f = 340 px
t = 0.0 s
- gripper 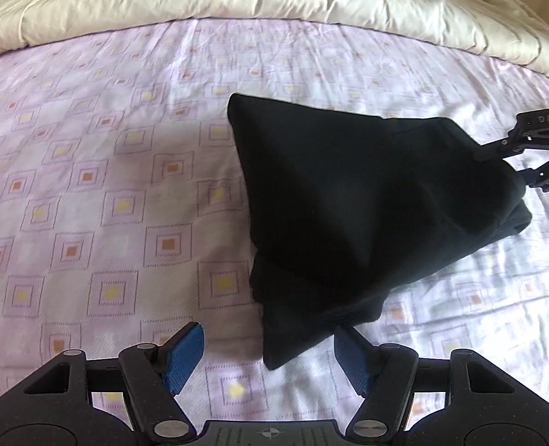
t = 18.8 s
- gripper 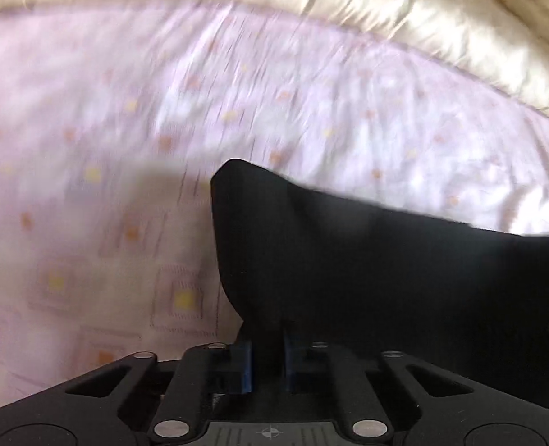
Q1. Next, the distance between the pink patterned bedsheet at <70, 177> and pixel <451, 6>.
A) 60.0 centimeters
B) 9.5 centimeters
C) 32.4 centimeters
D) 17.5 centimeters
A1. A)

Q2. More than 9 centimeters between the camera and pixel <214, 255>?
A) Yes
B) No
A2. A)

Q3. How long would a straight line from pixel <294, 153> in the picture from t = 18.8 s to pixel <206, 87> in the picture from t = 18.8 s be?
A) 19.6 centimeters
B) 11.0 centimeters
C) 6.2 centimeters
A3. B)

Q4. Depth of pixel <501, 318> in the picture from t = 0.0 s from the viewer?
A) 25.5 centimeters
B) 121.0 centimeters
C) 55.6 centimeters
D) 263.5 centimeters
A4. A)

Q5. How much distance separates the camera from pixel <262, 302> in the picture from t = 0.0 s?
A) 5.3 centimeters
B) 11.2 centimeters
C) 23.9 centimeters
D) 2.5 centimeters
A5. C)

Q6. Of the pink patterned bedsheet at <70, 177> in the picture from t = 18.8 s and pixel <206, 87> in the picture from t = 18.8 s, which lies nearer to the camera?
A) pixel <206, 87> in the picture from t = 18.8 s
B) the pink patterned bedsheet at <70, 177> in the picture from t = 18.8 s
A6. B)

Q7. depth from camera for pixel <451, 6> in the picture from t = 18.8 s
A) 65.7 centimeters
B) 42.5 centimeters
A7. B)

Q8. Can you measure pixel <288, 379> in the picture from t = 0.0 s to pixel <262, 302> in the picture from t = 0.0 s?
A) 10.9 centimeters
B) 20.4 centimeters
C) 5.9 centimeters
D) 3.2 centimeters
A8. C)

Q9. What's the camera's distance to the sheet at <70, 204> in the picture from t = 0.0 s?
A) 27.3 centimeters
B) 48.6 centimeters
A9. A)

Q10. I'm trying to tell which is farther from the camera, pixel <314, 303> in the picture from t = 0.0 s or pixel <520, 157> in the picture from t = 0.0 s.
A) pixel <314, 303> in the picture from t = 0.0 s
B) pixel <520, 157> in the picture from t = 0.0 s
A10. B)

